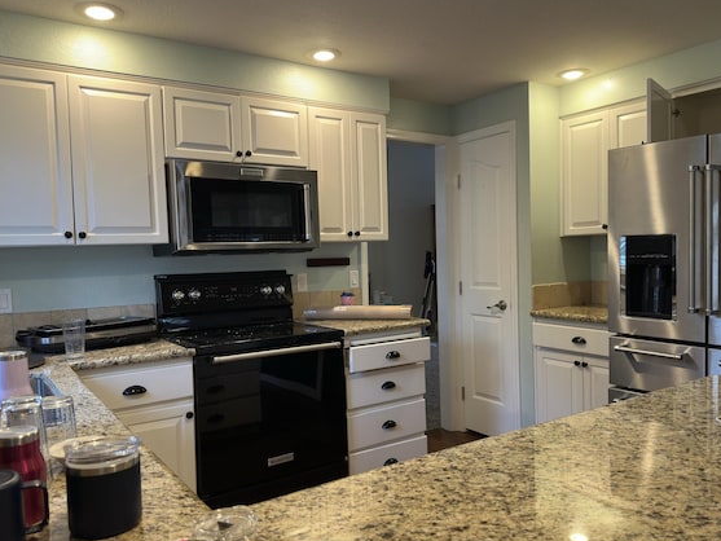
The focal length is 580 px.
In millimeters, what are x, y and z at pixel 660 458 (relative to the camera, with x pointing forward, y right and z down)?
(1034, 542, 340)

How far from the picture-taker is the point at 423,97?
151 inches

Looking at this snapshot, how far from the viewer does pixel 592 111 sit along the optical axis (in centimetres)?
349

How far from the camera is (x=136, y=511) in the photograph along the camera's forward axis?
2.67 feet

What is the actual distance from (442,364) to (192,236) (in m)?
2.18

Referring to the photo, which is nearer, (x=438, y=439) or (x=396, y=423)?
(x=396, y=423)

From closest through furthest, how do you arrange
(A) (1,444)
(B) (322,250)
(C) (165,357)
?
(A) (1,444) → (C) (165,357) → (B) (322,250)

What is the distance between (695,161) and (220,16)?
85.3 inches

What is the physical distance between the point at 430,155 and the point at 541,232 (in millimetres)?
4274

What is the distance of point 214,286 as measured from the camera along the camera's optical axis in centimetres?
297

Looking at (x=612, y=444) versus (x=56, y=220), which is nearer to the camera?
(x=612, y=444)

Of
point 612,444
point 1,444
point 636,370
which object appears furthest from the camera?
point 636,370

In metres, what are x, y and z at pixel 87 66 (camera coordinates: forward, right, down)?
(2.52, -1.18, -0.88)

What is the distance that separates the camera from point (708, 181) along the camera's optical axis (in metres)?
2.52

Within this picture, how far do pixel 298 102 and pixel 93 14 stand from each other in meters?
1.05

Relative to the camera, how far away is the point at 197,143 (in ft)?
9.10

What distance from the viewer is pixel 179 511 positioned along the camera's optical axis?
0.87 metres

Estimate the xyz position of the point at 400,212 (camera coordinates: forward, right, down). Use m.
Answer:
(7.65, 0.53, -0.76)

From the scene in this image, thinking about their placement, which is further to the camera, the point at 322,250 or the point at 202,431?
the point at 322,250

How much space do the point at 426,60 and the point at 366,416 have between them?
6.20 ft

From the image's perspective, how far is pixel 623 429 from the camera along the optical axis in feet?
3.98

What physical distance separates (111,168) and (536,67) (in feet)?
7.60

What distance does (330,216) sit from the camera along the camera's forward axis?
3.22 metres
